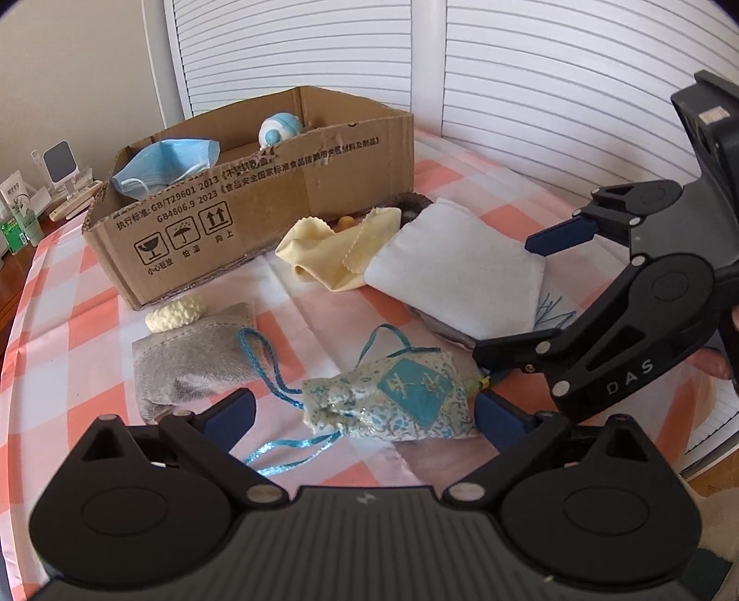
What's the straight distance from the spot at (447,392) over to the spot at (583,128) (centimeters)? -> 40.1
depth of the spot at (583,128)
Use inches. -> 12.9
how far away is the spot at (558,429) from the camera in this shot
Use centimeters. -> 7.9
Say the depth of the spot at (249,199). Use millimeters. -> 215
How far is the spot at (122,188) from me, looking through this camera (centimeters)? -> 23.5
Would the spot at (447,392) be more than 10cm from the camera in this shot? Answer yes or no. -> Yes
